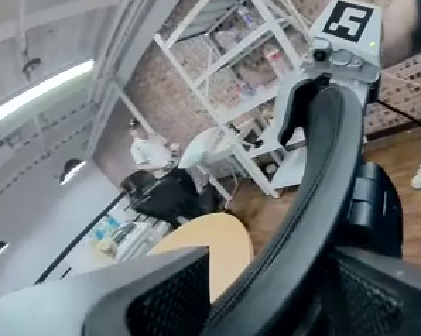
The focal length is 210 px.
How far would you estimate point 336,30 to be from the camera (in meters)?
0.18

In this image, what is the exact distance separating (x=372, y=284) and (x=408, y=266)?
0.047 ft

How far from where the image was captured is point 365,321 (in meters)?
0.05

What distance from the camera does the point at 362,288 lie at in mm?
54

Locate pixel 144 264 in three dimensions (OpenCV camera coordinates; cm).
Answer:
(-2.4, 3.3, 7.3)

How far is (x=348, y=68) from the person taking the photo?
7.52 inches

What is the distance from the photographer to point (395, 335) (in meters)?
0.04

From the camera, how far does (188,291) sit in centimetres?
7.4

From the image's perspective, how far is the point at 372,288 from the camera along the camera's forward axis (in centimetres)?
4.9

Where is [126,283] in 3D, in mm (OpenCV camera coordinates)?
(-26, 34, 62)

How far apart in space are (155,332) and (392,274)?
7.5 cm

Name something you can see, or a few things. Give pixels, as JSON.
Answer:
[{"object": "rail", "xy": [315, 172]}]

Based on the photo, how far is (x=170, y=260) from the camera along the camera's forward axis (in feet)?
0.25
